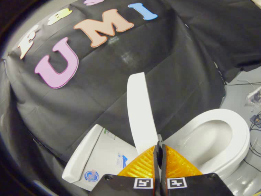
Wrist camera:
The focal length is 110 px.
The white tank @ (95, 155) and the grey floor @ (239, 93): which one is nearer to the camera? The white tank
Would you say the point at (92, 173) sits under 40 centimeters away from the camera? Yes
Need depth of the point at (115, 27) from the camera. 61.2 centimeters
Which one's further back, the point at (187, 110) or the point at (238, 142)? The point at (187, 110)
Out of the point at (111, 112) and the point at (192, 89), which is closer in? The point at (111, 112)
